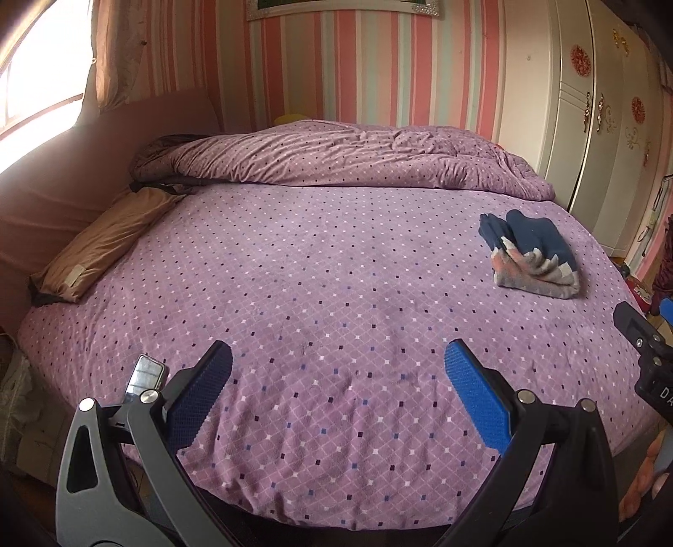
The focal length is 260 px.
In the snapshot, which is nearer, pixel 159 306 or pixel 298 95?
pixel 159 306

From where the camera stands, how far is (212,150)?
3.235ft

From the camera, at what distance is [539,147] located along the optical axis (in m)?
1.056

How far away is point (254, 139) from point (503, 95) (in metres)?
1.785

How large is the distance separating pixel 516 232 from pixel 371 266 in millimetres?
434

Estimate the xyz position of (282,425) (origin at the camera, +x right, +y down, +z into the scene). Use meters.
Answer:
(-0.079, 0.227, 0.329)

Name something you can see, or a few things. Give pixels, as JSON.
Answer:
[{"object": "tan pillow", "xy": [105, 240]}]

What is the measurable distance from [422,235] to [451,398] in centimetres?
47.3

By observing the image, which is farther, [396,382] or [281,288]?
[281,288]

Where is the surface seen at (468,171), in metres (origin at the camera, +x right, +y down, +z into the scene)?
(0.556, -0.415, 0.937)

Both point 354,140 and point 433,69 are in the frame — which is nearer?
point 354,140

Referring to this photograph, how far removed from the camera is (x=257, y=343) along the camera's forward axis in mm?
428

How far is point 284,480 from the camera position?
10.56 inches

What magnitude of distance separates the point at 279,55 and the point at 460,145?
1406 mm

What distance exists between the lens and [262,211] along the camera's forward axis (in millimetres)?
837

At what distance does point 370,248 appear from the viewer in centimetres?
65.5

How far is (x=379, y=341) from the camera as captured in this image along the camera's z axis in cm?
43.5

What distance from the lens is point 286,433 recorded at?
320 mm
